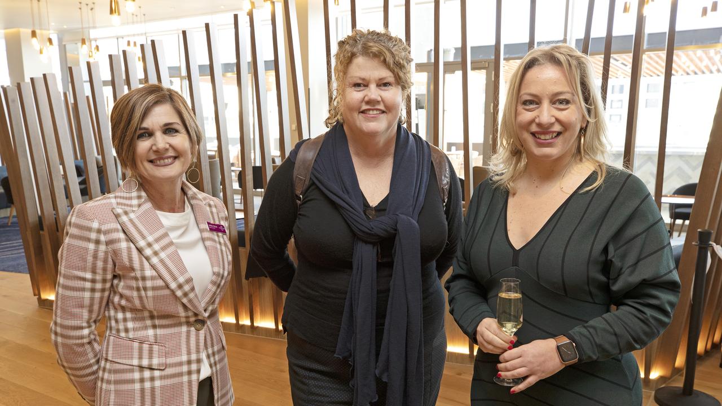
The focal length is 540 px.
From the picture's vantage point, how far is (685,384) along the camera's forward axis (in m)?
3.39

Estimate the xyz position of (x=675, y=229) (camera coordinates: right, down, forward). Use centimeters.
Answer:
(547, 46, 934)

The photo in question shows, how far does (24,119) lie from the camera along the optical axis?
5.00 metres

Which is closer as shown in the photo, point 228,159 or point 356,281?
point 356,281

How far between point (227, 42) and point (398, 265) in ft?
41.1

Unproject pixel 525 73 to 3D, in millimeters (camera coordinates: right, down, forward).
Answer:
(474, -374, 1544)

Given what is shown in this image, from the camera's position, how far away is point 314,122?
807 cm

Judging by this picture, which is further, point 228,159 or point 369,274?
point 228,159

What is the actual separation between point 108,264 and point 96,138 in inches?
342

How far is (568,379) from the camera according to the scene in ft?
4.85

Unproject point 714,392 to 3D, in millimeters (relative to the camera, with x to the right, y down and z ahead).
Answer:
(2335, 1254, 3549)

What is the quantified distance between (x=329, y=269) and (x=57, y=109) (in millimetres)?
4316

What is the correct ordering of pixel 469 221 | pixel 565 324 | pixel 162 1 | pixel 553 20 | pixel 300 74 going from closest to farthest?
pixel 565 324
pixel 469 221
pixel 300 74
pixel 553 20
pixel 162 1

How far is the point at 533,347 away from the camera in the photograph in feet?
4.61

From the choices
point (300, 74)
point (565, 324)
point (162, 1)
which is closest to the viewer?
point (565, 324)

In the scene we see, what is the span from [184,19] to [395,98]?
1186 cm

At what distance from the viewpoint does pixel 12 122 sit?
5094 millimetres

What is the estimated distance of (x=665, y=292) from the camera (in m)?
1.38

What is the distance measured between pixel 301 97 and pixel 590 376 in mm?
3181

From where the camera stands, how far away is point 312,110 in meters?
7.89

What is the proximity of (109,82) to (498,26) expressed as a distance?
12855 mm

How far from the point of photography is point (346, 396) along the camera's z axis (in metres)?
1.79

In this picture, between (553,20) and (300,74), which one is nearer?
(300,74)
